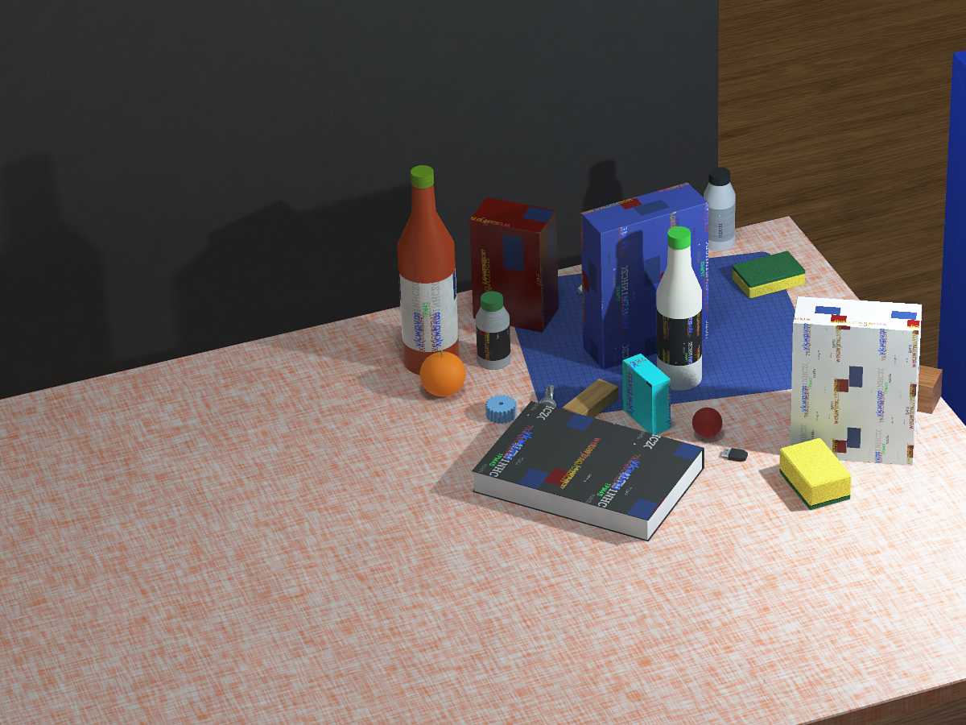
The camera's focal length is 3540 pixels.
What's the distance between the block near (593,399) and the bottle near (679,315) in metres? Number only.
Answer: 0.16
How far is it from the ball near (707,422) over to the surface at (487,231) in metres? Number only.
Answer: 0.42
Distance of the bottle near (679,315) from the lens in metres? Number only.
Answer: 4.66
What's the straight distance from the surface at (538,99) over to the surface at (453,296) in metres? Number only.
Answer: 0.54
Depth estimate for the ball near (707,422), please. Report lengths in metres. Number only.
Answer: 4.62
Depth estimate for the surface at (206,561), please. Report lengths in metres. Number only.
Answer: 4.46
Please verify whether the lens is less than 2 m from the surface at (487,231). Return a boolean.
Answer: False
